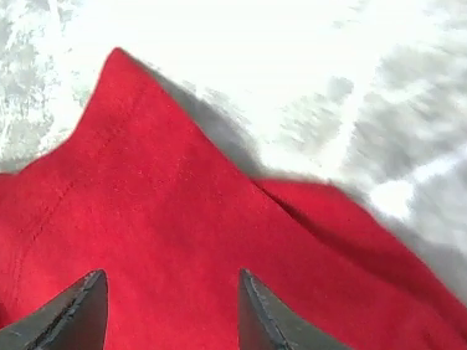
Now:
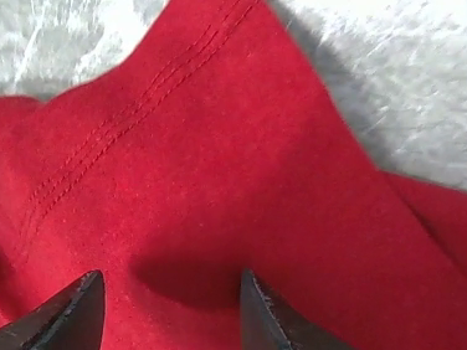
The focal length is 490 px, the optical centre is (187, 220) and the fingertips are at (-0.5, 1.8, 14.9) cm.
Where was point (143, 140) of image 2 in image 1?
[87, 185]
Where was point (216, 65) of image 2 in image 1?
[129, 126]
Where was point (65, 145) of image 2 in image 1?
[34, 199]
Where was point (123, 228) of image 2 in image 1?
[84, 252]
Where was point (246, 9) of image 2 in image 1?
[143, 87]
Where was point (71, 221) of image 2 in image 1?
[45, 254]
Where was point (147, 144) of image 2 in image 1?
[90, 187]
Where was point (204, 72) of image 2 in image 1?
[122, 132]
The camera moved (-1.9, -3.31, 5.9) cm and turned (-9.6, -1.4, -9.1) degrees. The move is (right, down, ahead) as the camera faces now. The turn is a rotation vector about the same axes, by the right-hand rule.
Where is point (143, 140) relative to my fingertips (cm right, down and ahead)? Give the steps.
Match in image 1: (87, 185)
Lens distortion: small
Without the rotation = (87, 185) rotated by (9.6, 1.4, 9.1) degrees = (110, 86)
Parallax in y = 86 − 140 = -54 px
Pixels from centre = 86 − 220 = -134 px
Depth = (focal length × move down − pixels from centre × move ahead) / parallax = (490 × (-3.31) − (-134) × 5.9) / (-54) = (-1621.9 − (-790.6)) / (-54) = -831.3 / (-54) = 15.4 cm
Right of the camera = (x − centre x) × depth / focal length = (143 − 187) × 15.4 / 490 = -1.4 cm
Down from the camera = (y − centre y) × depth / focal length = (140 − 220) × 15.4 / 490 = -2.5 cm
From the fingertips = (right, down, depth) − fingertips = (-1.4, -2.5, 15.4) − (-0.5, 1.8, 14.9) = (-0.9, -4.3, 0.5) cm
If I closed now, would that point be between the fingertips? no
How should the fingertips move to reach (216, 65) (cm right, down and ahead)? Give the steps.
Match in image 1: (129, 126)
Lens distortion: small
Without the rotation = (129, 126) rotated by (9.6, 1.4, 9.1) degrees = (162, 30)
Parallax in x = 162 − 216 = -54 px
Pixels from centre = 162 − 187 = -25 px
Depth = (focal length × move right − pixels from centre × move ahead) / parallax = (490 × (-1.9) − (-25) × 5.9) / (-54) = (-931 − (-147.5)) / (-54) = -783.5 / (-54) = 14.5 cm
Right of the camera = (x − centre x) × depth / focal length = (216 − 187) × 14.5 / 490 = 0.9 cm
Down from the camera = (y − centre y) × depth / focal length = (65 − 220) × 14.5 / 490 = -4.6 cm
From the fingertips = (right, down, depth) − fingertips = (0.9, -4.6, 14.5) − (-0.5, 1.8, 14.9) = (1.4, -6.4, -0.4) cm
If I closed now, would that point be between the fingertips? no
